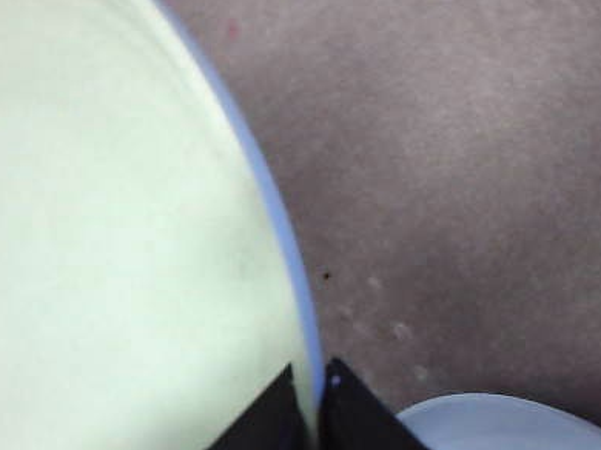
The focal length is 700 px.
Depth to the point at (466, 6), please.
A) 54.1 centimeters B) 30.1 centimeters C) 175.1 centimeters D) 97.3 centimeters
B
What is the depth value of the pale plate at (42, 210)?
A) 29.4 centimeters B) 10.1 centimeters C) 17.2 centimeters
C
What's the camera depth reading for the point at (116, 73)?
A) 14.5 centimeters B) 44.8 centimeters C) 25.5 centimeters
A
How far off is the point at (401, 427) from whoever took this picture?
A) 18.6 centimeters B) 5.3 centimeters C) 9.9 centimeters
C
